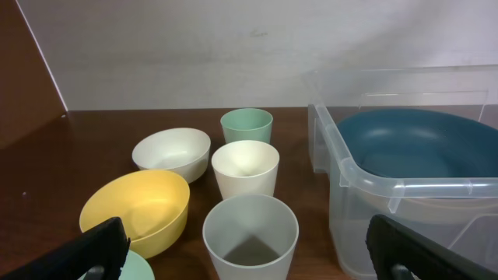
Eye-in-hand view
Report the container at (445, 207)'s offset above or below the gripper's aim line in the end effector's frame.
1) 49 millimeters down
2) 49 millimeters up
1) 49 millimeters down
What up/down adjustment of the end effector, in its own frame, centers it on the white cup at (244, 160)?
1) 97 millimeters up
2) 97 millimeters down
2) 97 millimeters down
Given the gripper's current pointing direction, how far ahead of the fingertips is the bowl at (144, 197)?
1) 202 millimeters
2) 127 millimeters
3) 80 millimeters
1) 202 millimeters
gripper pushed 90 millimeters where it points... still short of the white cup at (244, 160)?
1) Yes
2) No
1) Yes
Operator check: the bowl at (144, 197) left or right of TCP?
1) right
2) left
2) left
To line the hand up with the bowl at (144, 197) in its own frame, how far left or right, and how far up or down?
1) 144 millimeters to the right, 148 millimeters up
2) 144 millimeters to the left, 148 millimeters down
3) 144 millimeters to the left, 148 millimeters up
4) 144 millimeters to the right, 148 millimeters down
2) 144 millimeters to the left, 148 millimeters down
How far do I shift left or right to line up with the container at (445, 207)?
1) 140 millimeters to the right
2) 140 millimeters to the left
1) 140 millimeters to the right
